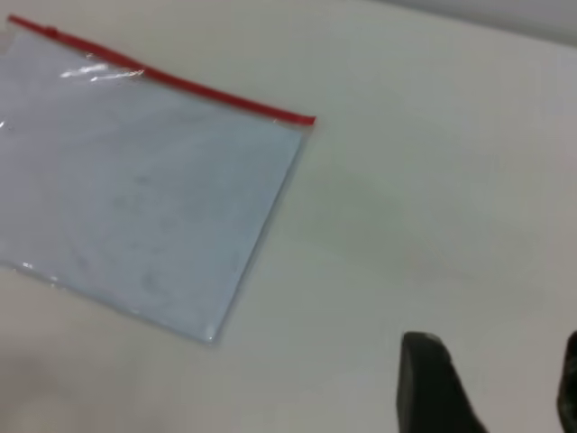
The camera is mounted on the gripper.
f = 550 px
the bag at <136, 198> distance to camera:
0.493 m
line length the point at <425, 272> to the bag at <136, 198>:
0.261 m
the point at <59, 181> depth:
0.501 m
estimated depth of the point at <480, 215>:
0.486 m
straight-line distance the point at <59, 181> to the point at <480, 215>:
0.378 m
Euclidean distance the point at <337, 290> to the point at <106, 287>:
0.191 m
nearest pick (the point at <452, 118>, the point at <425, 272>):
the point at <425, 272>
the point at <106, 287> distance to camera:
0.456 m
